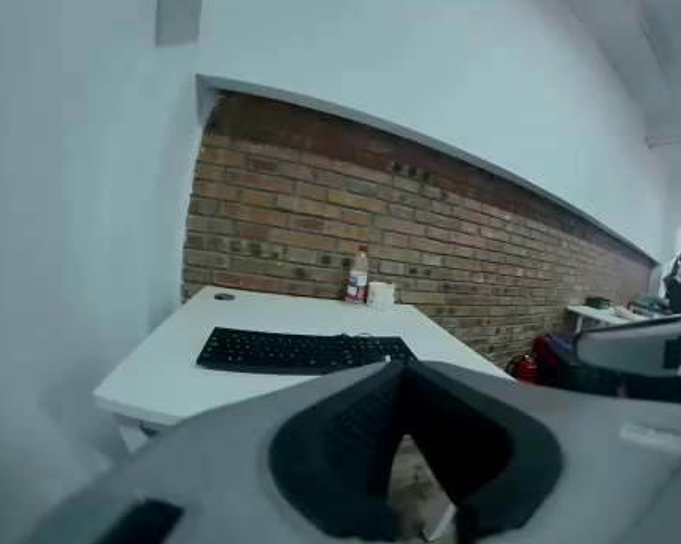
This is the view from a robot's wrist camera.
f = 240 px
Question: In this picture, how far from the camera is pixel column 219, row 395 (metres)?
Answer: 0.358 m

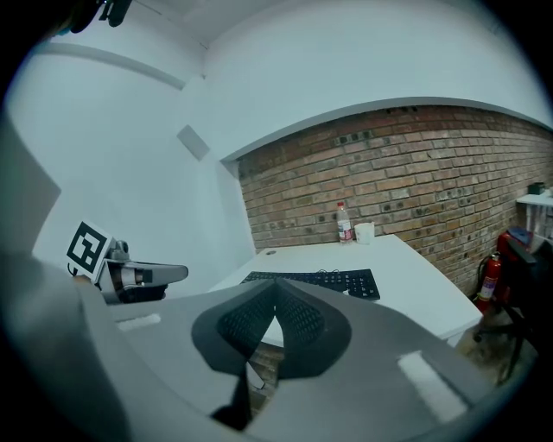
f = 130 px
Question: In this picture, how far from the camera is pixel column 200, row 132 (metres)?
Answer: 0.691 m

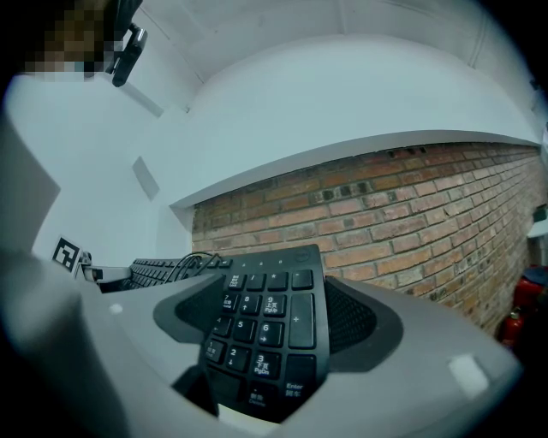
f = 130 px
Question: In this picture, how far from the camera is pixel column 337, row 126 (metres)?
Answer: 0.338 m

